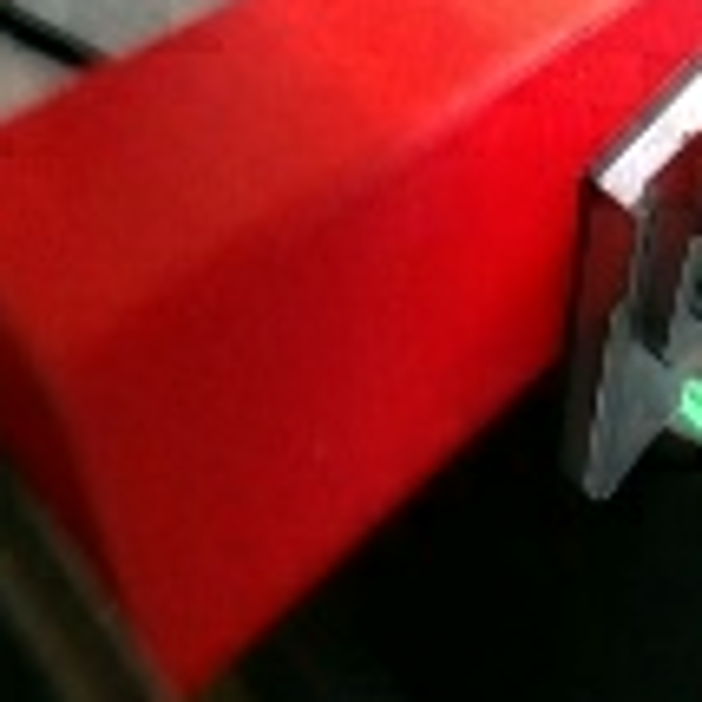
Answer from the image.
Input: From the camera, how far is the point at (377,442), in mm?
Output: 107 mm from the camera.
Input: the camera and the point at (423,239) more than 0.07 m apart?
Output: Yes.
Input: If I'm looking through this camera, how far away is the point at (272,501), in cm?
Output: Depth: 9.9 cm.
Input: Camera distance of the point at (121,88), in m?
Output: Somewhere near 0.097 m.
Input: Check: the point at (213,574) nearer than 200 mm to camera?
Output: Yes.
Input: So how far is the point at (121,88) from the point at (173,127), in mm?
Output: Best guess: 7 mm.
